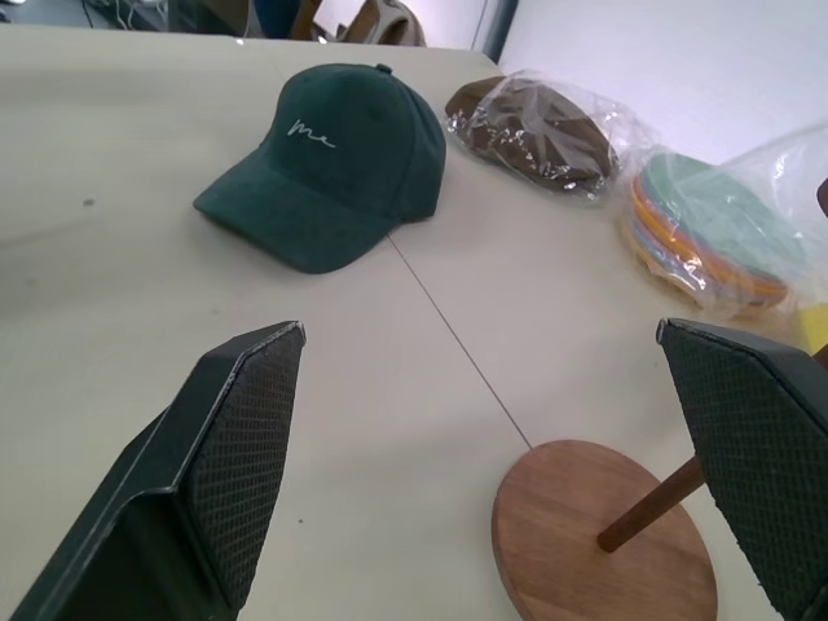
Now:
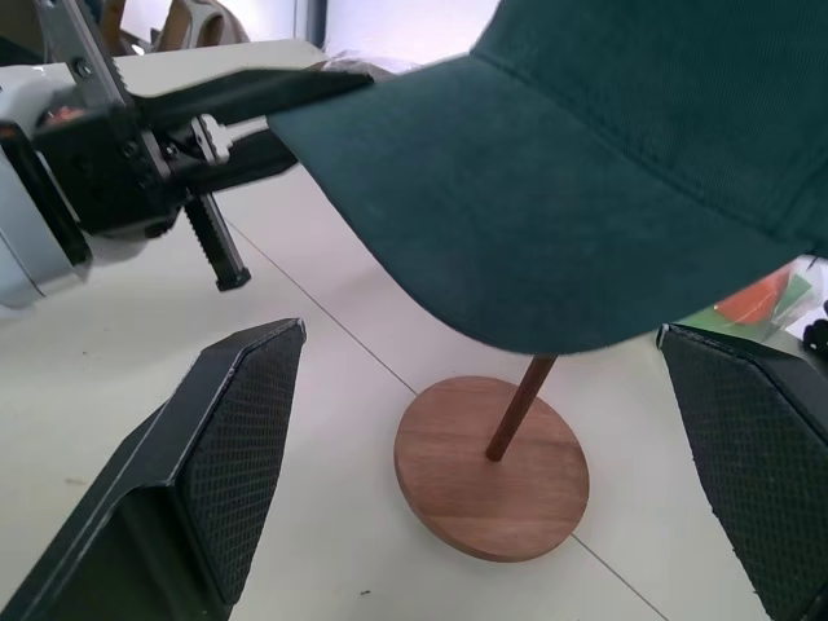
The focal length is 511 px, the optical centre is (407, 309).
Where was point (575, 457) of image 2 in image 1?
[703, 577]
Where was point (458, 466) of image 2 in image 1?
[563, 544]
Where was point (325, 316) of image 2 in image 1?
[450, 335]
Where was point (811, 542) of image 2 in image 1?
on the gripper
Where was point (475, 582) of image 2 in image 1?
out of view
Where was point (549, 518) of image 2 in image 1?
out of view
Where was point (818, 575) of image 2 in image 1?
on the gripper
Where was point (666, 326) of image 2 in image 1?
on the gripper
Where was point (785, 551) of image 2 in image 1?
on the gripper
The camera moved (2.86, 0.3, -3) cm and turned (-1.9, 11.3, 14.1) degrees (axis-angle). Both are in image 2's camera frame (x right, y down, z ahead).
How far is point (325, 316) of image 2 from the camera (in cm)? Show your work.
Match in image 1: (450, 335)
Lens distortion: small
With the camera's turn undone = (450, 335) rotated by (1.9, -11.3, -14.1) degrees = (353, 319)
Parallax in x = 353 - 325 = 28 px
Pixels from centre = 353 - 407 = -54 px
Depth = (focal length * move right - pixels from centre * move ahead) / parallax = (511 * 2.86 - (-54) * (-3)) / 28 = (1461.46 - 162) / 28 = 1299.46 / 28 = 46.4 cm
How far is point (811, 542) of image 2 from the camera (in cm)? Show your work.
Match in image 1: it moves with the camera, so can't triangulate
Depth by eye ≈ 6.3 cm
